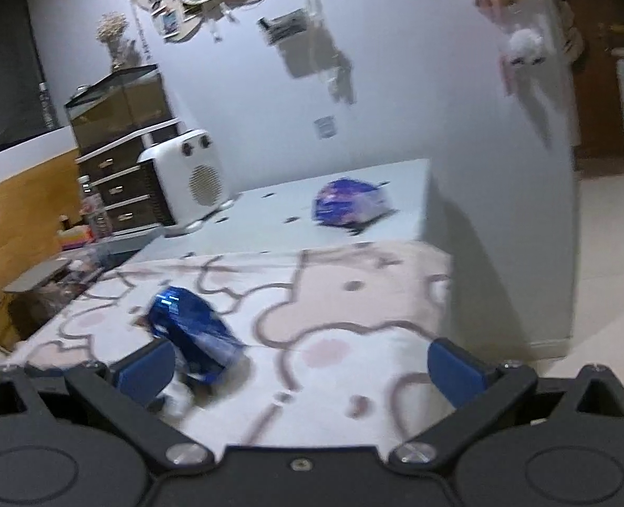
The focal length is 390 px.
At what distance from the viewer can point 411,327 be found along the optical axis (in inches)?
15.38

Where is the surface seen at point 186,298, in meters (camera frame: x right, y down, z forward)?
(-0.132, 0.048, 0.395)

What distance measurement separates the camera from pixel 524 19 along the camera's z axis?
0.725m

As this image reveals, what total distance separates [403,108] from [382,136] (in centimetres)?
9.9

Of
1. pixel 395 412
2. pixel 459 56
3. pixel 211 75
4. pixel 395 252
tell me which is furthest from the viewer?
pixel 211 75

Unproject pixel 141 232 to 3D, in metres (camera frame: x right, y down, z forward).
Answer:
(-0.506, -0.061, 1.083)

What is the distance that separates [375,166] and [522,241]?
1.574ft

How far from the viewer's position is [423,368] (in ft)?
1.163

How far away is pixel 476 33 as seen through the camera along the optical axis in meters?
0.796

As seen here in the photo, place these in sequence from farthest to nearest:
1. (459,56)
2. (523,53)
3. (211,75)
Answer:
1. (211,75)
2. (459,56)
3. (523,53)

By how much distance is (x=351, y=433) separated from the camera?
0.286 metres

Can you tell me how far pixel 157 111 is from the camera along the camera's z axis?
3.607ft

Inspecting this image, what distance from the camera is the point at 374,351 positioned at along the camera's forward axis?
0.369m

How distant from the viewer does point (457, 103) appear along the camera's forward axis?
2.960ft

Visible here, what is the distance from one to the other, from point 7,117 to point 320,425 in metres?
1.577

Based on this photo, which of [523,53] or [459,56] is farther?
[459,56]

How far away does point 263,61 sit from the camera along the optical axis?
100.9cm

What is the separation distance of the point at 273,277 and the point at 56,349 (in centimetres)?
40.1

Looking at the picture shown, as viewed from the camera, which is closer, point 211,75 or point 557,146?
point 557,146

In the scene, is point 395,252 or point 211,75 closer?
point 395,252

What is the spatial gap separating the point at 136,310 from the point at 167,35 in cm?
91.4

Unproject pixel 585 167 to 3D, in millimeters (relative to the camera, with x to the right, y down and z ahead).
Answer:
(2089, -641, 2397)

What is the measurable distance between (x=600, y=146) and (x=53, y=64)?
3537mm
